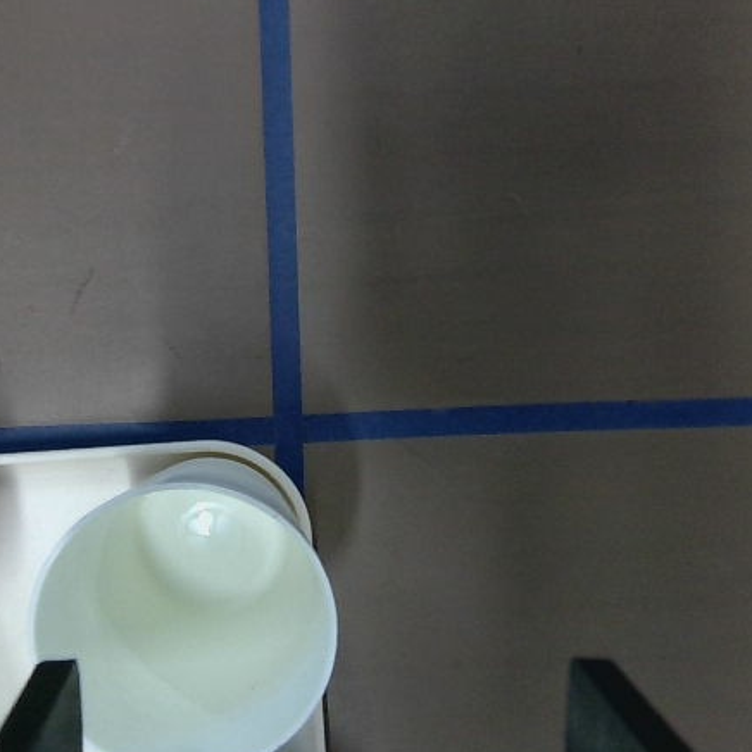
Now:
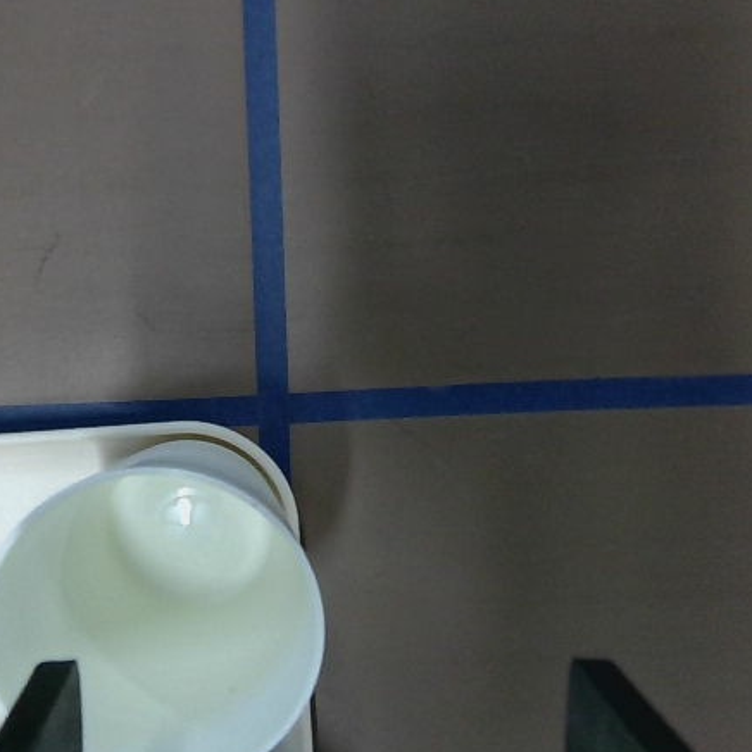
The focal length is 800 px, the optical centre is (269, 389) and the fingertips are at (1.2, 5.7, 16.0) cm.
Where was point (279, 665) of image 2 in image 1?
[294, 665]
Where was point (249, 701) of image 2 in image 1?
[268, 697]
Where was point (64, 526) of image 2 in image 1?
[100, 538]
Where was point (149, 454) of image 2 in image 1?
[175, 471]
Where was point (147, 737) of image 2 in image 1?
[177, 728]
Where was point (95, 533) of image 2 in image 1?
[127, 545]
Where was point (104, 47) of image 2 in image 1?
[134, 100]
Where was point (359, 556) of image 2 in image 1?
[368, 566]
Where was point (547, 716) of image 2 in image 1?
[547, 716]
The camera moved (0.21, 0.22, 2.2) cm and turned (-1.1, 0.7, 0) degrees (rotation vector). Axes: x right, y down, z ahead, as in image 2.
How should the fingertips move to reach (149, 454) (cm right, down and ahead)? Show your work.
Same point in image 1: (175, 471)
Lens distortion: small
Without the rotation = (175, 471) rotated by (1.1, -0.7, 0) degrees = (165, 456)
Disparity in x = 165 - 149 = 16 px
Pixels from centre = 165 - 269 = -104 px
Depth = (focal length * move right - pixels from centre * move ahead) / disparity = (800 * 0.21 - (-104) * 2.2) / 16 = (168 - (-228.8)) / 16 = 396.8 / 16 = 24.8 cm
Right of the camera = (x - centre x) * depth / focal length = (149 - 269) * 24.8 / 800 = -3.7 cm
Down from the camera = (y - centre y) * depth / focal length = (454 - 389) * 24.8 / 800 = 2.0 cm
From the fingertips = (right, down, depth) - fingertips = (-3.7, 2.0, 24.8) - (1.2, 5.7, 16.0) = (-4.9, -3.7, 8.8) cm
Would closing now pinch that exact spot? no
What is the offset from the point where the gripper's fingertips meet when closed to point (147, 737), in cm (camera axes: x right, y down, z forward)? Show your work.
Same point in image 1: (177, 728)
Lens distortion: small
Without the rotation = (177, 728) rotated by (1.1, -0.7, 0) degrees = (168, 711)
Disparity in y = 711 - 737 = -26 px
Pixels from centre = 711 - 389 = 322 px
Depth = (focal length * move down - pixels from centre * move ahead) / disparity = (800 * 0.22 - 322 * 2.2) / (-26) = (176 - 708.4) / (-26) = -532.4 / (-26) = 20.5 cm
Right of the camera = (x - centre x) * depth / focal length = (147 - 269) * 20.5 / 800 = -3.1 cm
Down from the camera = (y - centre y) * depth / focal length = (737 - 389) * 20.5 / 800 = 8.9 cm
From the fingertips = (right, down, depth) - fingertips = (-3.1, 8.9, 20.5) - (1.2, 5.7, 16.0) = (-4.3, 3.2, 4.5) cm
Would closing now pinch that exact spot? no
